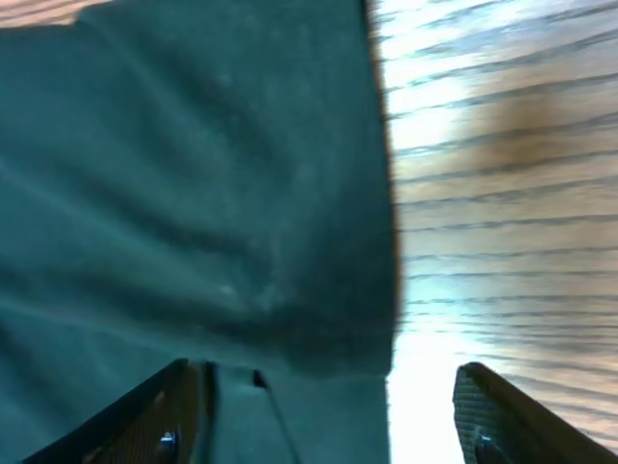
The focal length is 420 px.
Work out how far the surface at [479, 56] is from the camera's viewpoint. (in centimetres) Number only. Answer: 11.9
How far off is the surface at [591, 124] from whoever took this picture in centimetres? Number only. Answer: 11.5
At what distance from the camera does the surface at [401, 233] appear in centimetres? Number only. Answer: 14.7
Depth of the surface at [576, 57] from the viewer in centimetres? Number only. Answer: 11.1
What's the z-distance of the surface at [289, 204] from the camera in centimetres? Number only. Answer: 15.7
Please determine how far apart the surface at [591, 124] and the surface at [401, 233] are. (in centimetres) Number only. Answer: 6.6
What's the depth of the surface at [352, 169] in this frame in centimetres? Number only. Answer: 14.4
Need depth of the surface at [495, 264] from the camera. (in centimetres) Number only. Answer: 13.9
